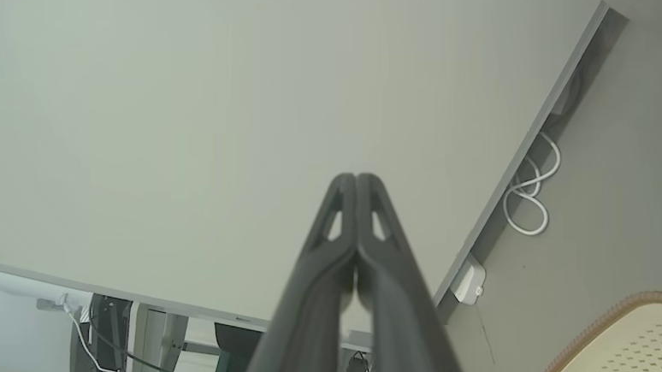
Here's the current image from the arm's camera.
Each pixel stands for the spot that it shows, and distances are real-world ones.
Prompt: Between point x=184, y=262 and point x=301, y=20, how far is it?
Response: 575 millimeters

Prompt: Is point x=319, y=64 more distant from the camera than 300 millimeters? (yes/no)
Response: yes

Prompt: Compute the norm of the vector from point x=23, y=231 to point x=319, y=64.
Response: 701 millimeters

Prompt: What's the length of the vector from point x=0, y=228 to point x=5, y=109?
Response: 281 millimeters

Prompt: camera to point x=23, y=231 distance pls
Response: 887 millimeters

